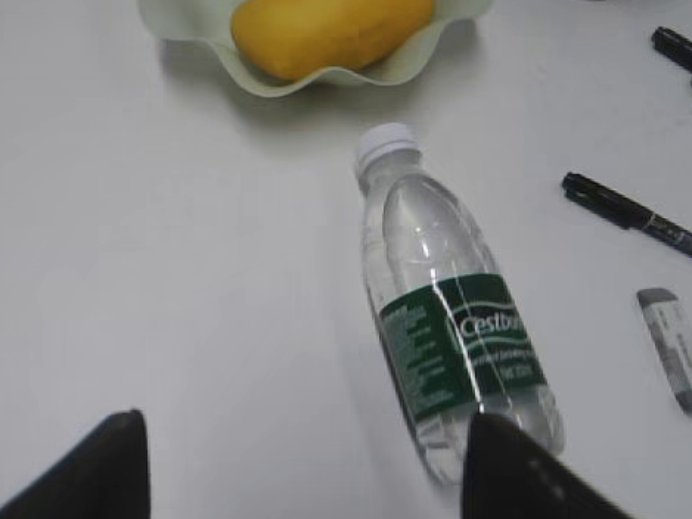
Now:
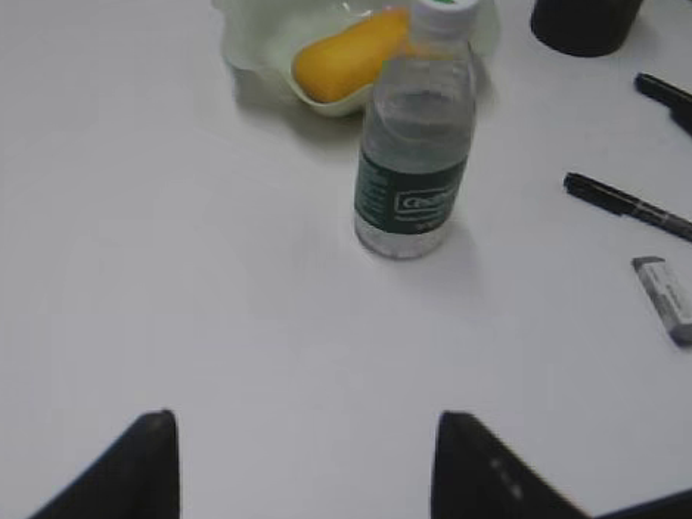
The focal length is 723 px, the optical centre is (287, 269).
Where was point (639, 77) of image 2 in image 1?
[658, 32]
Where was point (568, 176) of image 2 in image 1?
[568, 177]
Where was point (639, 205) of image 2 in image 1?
[651, 219]
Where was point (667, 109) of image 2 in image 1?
[689, 76]
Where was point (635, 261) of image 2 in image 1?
[641, 295]
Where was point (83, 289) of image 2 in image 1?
out of view
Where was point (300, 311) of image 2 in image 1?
[241, 374]
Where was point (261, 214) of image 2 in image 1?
[195, 234]
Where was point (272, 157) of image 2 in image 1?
[208, 150]
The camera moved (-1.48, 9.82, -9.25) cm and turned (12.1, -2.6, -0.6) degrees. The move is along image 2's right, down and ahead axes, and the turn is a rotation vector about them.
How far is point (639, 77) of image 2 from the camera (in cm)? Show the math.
In image 1: (658, 32)
Lens distortion: small
Corrected for the turn = (658, 32) rotated by (-12.1, 2.6, 0.6) degrees = (684, 193)
Disparity in y = 193 - 77 = 116 px
Pixels from centre = 193 - 269 = -76 px
Depth = (focal length * move down - pixels from centre * move ahead) / disparity = (723 * 9.82 - (-76) * (-9.25)) / 116 = (7099.86 - 703) / 116 = 6396.86 / 116 = 55.1 cm
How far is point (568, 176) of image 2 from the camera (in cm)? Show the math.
In image 1: (568, 177)
Lens distortion: small
Corrected for the turn = (568, 177) rotated by (-12.1, 2.6, 0.6) degrees = (605, 333)
Disparity in y = 333 - 176 = 157 px
Pixels from centre = 333 - 269 = 64 px
Depth = (focal length * move down - pixels from centre * move ahead) / disparity = (723 * 9.82 - 64 * (-9.25)) / 157 = (7099.86 - (-592)) / 157 = 7691.86 / 157 = 49.0 cm
